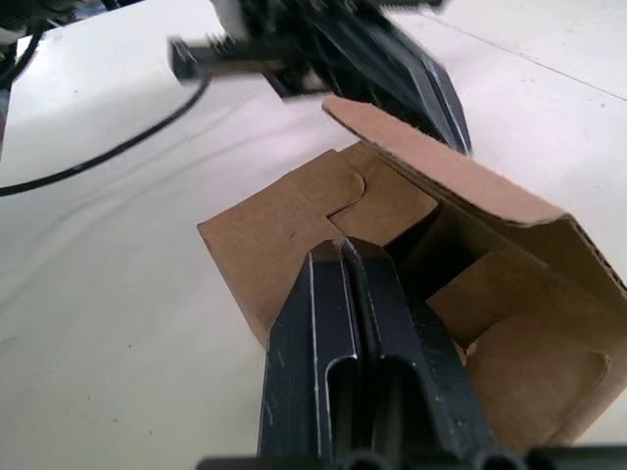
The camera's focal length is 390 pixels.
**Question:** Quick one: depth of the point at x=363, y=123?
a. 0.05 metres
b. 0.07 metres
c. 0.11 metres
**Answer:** b. 0.07 metres

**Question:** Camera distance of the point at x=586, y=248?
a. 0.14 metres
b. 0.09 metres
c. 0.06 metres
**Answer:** c. 0.06 metres

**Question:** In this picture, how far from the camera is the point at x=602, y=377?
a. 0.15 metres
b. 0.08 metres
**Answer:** b. 0.08 metres

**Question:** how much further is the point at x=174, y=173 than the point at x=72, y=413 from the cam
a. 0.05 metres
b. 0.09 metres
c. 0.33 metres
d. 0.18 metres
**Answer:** b. 0.09 metres

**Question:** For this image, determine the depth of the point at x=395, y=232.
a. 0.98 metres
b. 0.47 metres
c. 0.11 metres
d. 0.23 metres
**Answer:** c. 0.11 metres

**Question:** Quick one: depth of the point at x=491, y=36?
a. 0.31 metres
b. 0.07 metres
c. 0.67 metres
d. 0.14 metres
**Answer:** a. 0.31 metres

